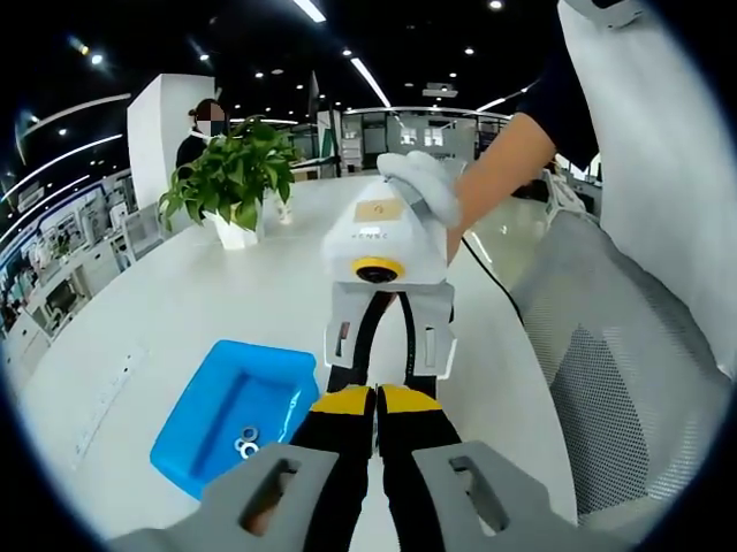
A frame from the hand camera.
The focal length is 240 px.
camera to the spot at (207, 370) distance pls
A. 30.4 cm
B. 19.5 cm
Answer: B
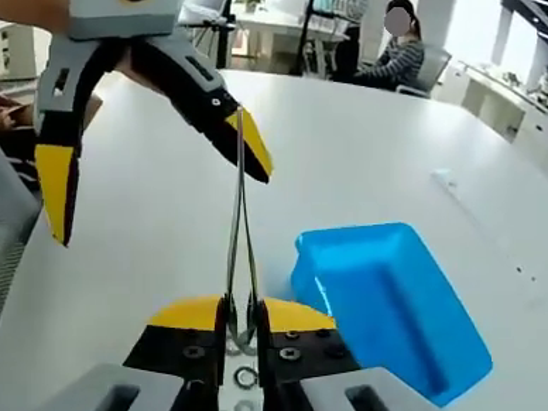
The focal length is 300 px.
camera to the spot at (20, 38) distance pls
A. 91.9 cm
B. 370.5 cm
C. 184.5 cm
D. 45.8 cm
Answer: C
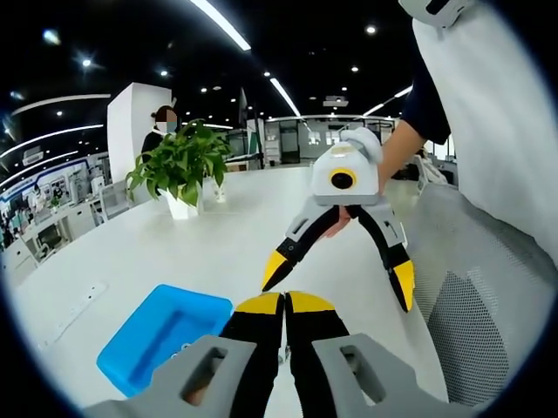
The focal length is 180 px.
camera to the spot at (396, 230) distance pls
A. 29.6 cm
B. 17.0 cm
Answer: B
